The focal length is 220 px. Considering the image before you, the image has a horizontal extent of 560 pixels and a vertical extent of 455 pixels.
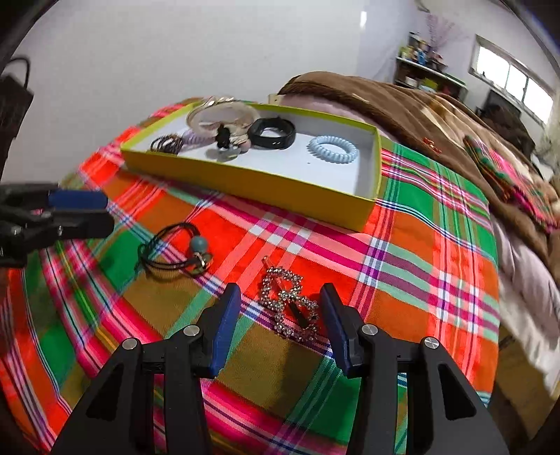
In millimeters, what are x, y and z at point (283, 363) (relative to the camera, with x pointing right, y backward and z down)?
(3, -102, 70)

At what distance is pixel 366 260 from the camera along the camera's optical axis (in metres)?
0.143

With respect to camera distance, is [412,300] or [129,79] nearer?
[412,300]

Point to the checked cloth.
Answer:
(413, 280)

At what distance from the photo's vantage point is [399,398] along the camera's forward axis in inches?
3.24

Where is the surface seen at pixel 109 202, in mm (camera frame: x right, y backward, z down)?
(-187, -183, -36)

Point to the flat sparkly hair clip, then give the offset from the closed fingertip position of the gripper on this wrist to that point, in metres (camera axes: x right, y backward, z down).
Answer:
[290,305], offset (0.006, 0.008, 0.005)

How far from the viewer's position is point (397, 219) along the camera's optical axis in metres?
0.166

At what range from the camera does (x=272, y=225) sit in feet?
0.533

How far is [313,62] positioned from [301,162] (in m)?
1.292

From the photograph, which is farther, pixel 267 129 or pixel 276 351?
pixel 267 129

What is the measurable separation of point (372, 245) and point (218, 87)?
105.4 centimetres

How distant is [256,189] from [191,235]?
61 millimetres

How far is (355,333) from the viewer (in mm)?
76

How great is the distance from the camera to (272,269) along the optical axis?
0.138 meters

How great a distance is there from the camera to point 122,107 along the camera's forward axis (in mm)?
597

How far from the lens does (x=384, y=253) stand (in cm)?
14.6

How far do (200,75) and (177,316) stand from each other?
1029mm
